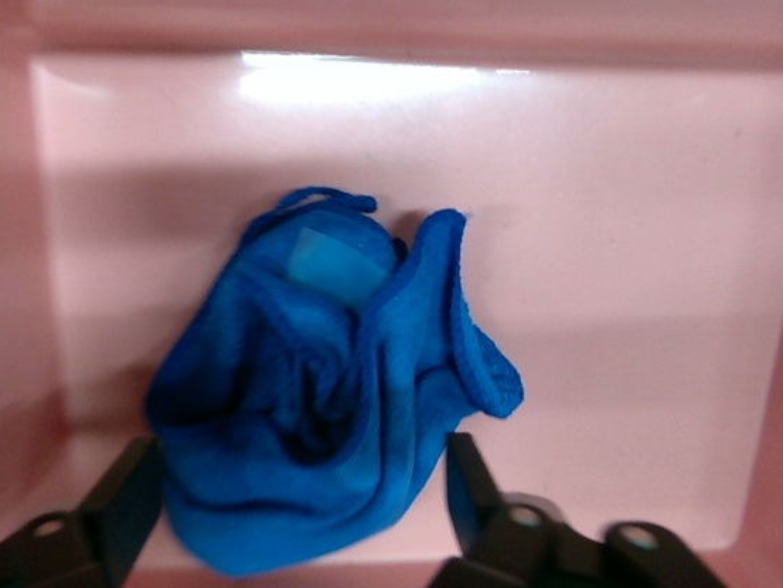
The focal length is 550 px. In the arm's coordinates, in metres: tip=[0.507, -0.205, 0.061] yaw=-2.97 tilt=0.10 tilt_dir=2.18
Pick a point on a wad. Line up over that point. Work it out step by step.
Wad: pixel (322, 388)
Spot straight below the gripper: (303, 391)
Offset right in the image ≈ 0.007 m
Offset up in the image ≈ 0.003 m
Image right, in the arm's axes = (cos(yaw), sin(yaw)) = (cos(-2.97), sin(-2.97)) = (-0.985, -0.171)
Image up, in the arm's axes = (-sin(yaw), cos(yaw)) = (0.171, -0.985)
Move = offset right · image right + offset up · image up = 0.007 · (-0.985, -0.171) + 0.003 · (0.171, -0.985) = (-0.006, -0.004) m
New position = tip + move = (0.507, -0.205) + (-0.006, -0.004) = (0.501, -0.209) m
Distance to move = √((-0.006)² + (-0.004)²) = 0.007 m
Lined up before moving (within 0.02 m)? 0.007 < 0.02, so yes
